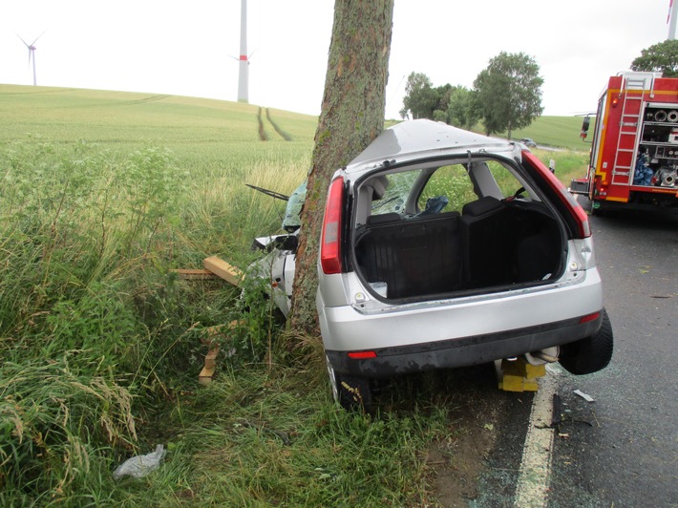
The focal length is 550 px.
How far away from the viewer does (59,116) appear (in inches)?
1233

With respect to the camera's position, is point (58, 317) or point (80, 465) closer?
point (80, 465)

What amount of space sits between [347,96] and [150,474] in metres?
2.85

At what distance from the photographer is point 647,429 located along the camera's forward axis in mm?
3125

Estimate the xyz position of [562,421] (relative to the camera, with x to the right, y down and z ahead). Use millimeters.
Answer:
(1319, 987, 3211)

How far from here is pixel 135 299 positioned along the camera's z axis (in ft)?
12.8

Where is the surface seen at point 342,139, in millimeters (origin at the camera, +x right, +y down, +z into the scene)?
(25, -863, 4125)

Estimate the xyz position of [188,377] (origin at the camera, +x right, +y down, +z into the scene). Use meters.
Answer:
(-1.04, 0.86, 3.78)

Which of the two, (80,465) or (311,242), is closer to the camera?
(80,465)

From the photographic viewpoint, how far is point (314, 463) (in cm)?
277

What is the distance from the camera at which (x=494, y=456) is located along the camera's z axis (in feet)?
9.43

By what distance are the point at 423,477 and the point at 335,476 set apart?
0.43m

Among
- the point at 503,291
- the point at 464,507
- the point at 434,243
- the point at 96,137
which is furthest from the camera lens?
the point at 96,137

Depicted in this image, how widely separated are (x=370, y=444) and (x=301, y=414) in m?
0.56

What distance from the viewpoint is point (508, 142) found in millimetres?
3193

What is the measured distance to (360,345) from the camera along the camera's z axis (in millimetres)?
2789

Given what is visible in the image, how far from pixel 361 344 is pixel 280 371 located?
1217mm

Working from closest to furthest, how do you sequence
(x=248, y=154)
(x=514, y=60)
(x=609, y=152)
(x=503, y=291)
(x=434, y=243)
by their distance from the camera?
(x=503, y=291) → (x=434, y=243) → (x=609, y=152) → (x=248, y=154) → (x=514, y=60)

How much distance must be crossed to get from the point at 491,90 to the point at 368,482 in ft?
195

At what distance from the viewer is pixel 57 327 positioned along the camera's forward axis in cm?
333

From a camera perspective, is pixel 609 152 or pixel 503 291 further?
pixel 609 152

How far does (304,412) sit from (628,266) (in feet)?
18.0

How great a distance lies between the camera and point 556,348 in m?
3.21
